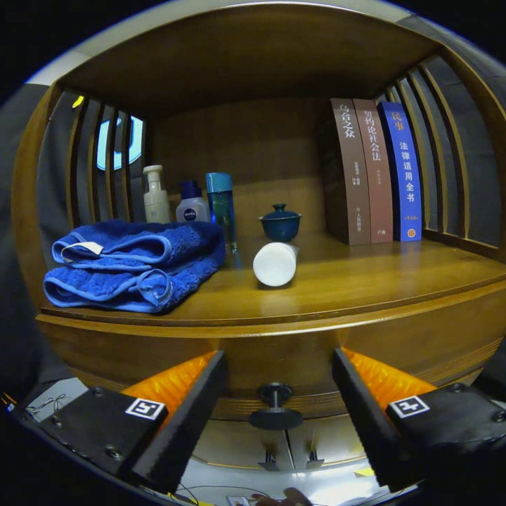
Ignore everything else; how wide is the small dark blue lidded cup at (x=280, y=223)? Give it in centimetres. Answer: 6.1 cm
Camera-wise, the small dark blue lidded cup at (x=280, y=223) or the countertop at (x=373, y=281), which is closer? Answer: the countertop
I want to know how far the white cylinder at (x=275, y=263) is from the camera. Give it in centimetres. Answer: 18.4 cm
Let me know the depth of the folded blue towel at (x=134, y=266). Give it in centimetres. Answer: 16.4 cm
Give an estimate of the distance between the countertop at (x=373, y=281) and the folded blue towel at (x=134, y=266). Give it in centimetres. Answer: 20.3 cm
